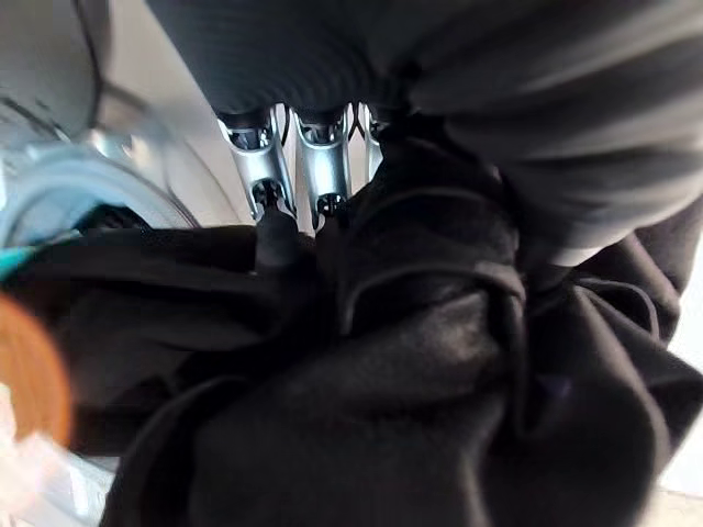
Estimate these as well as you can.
Operator: Has the spot at pixel (285,62) got more than 5 centimetres of space between it and the camera?
Options: No | Yes
Robot: Yes
Operator: Checking: how far is the spot at pixel (363,248) from my camera right now?
Options: 8.0 centimetres | 3.9 centimetres | 1.9 centimetres
Robot: 8.0 centimetres
Operator: How far away does the spot at pixel (572,483) sit from the point where this was shot?
Options: 6.0 centimetres | 4.3 centimetres | 2.1 centimetres | 3.0 centimetres
Robot: 6.0 centimetres
Operator: The spot at pixel (514,358): less than 5.4 centimetres from camera?
Options: Yes | No
Robot: No
Operator: What depth would a depth sensor at the camera report for the spot at pixel (185,176)?
Options: 49.2 centimetres | 13.7 centimetres | 26.0 centimetres
Robot: 26.0 centimetres
Operator: For the log: distance between the spot at pixel (185,176) and the spot at pixel (430,440)?
Options: 26.8 centimetres | 14.1 centimetres | 50.9 centimetres | 7.4 centimetres
Robot: 26.8 centimetres
Operator: The spot at pixel (148,172) closer than 40 centimetres to the lens?
Options: No | Yes
Robot: Yes
Operator: What distance is the spot at pixel (430,440) from the camera at?
Options: 6.5 centimetres | 23.2 centimetres | 10.0 centimetres | 15.2 centimetres
Robot: 6.5 centimetres
